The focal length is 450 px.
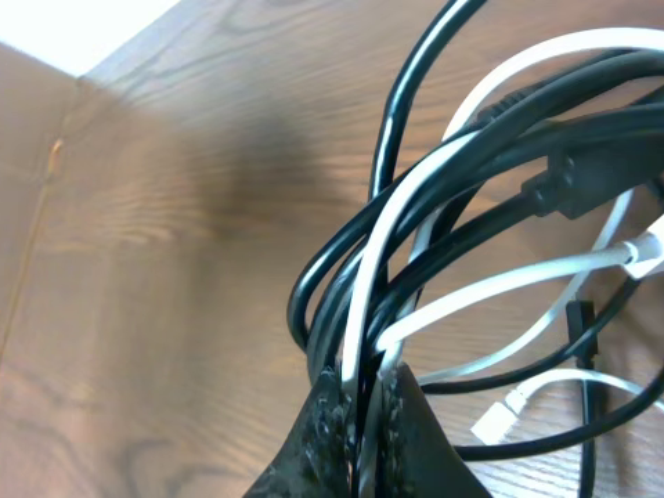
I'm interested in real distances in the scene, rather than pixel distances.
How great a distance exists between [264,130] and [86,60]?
0.604m

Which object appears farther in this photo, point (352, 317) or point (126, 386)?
point (126, 386)

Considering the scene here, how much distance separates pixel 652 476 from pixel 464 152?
0.568ft

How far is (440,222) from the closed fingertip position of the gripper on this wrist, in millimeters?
44

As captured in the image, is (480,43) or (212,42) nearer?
(480,43)

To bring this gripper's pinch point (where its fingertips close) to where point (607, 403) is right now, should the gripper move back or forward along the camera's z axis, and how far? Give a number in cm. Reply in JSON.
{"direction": "forward", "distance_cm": 8.8}

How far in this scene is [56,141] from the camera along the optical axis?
0.852 m

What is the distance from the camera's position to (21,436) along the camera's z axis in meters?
0.628

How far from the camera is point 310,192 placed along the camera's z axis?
0.341 metres

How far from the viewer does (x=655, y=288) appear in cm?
17.9

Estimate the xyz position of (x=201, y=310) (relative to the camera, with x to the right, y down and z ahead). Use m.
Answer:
(-0.115, 0.054, 0.403)

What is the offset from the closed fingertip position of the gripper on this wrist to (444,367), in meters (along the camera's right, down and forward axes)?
(0.056, 0.028, 0.141)

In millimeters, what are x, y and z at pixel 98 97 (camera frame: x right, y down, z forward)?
(-385, -251, 757)

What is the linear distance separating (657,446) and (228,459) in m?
0.273

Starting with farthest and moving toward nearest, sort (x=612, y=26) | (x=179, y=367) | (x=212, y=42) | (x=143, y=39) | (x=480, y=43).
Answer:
(x=143, y=39) > (x=212, y=42) > (x=179, y=367) > (x=480, y=43) > (x=612, y=26)

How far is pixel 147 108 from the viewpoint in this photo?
60.1 cm

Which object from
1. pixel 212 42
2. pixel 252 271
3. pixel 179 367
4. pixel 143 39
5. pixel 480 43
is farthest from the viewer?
pixel 143 39

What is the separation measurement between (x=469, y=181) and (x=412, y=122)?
227 millimetres

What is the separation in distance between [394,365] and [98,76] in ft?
2.854

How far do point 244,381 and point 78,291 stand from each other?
15.22 inches

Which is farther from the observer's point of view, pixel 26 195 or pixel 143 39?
pixel 26 195

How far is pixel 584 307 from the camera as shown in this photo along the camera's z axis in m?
0.187

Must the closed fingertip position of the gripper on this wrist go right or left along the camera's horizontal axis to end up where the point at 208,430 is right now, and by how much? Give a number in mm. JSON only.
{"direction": "left", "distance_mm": 101}

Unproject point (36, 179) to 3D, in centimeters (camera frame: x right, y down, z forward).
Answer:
(-53.3, -12.7, 83.2)

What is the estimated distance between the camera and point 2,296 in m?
0.794

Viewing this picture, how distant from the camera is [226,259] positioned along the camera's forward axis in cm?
39.5

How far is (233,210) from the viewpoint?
0.406 meters
